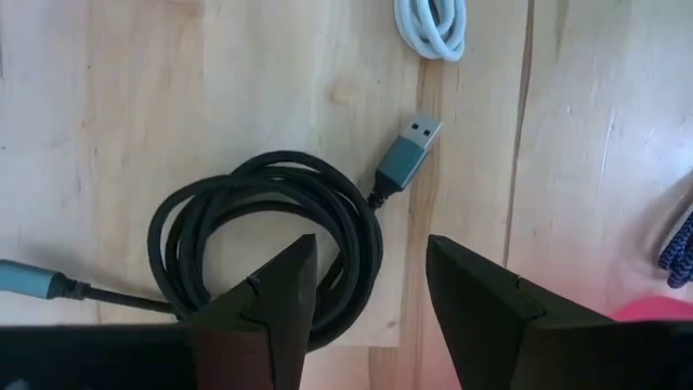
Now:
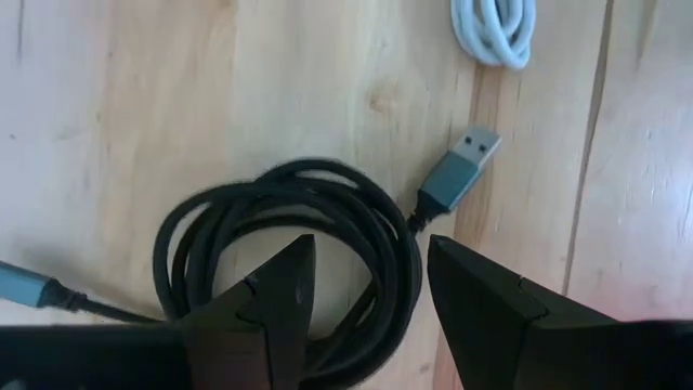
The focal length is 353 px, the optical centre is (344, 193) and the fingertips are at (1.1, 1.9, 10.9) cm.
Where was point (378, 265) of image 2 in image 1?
[343, 239]
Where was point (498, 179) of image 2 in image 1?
[443, 157]
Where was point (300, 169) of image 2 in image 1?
[271, 162]
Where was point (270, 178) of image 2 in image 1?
[244, 170]
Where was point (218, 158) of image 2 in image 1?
[197, 154]
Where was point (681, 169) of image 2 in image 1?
[597, 139]
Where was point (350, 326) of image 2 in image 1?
[324, 292]
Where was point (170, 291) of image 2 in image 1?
[167, 276]
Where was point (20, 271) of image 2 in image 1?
[27, 267]
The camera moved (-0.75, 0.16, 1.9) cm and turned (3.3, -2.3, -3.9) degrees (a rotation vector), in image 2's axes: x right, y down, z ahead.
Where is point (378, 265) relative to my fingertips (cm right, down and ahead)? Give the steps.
Same point in image 1: (343, 239)
Lens distortion: small
Corrected for the turn = (343, 239) rotated by (-3.3, 2.3, 3.9) degrees = (353, 260)
Disparity in x = 353 - 378 = -25 px
Pixels from centre = 353 - 344 = 9 px
Depth = (focal length * move right - pixels from centre * move ahead) / disparity = (353 * (-0.75) - 9 * 1.9) / (-25) = (-264.75 - 17.1) / (-25) = -281.85 / (-25) = 11.3 cm
Right of the camera = (x - centre x) * depth / focal length = (378 - 344) * 11.3 / 353 = 1.1 cm
Down from the camera = (y - centre y) * depth / focal length = (265 - 193) * 11.3 / 353 = 2.3 cm
From the fingertips = (right, down, depth) - fingertips = (1.1, 2.3, 11.3) - (1.1, 1.9, 10.9) = (0.0, 0.4, 0.4) cm
Would the fingertips close on that exact spot? yes
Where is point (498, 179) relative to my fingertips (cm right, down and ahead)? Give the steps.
Same point in image 1: (443, 157)
Lens distortion: small
Corrected for the turn = (443, 157) rotated by (-3.3, 2.3, 3.9) degrees = (460, 184)
Disparity in x = 460 - 498 = -38 px
Pixels from centre = 460 - 344 = 116 px
Depth = (focal length * move right - pixels from centre * move ahead) / disparity = (353 * (-0.75) - 116 * 1.9) / (-38) = (-264.75 - 220.4) / (-38) = -485.15 / (-38) = 12.8 cm
Right of the camera = (x - centre x) * depth / focal length = (498 - 344) * 12.8 / 353 = 5.6 cm
Down from the camera = (y - centre y) * depth / focal length = (179 - 193) * 12.8 / 353 = -0.5 cm
From the fingertips = (right, down, depth) - fingertips = (5.6, -0.5, 12.8) - (1.1, 1.9, 10.9) = (4.5, -2.4, 1.9) cm
Would the fingertips close on that exact spot? no
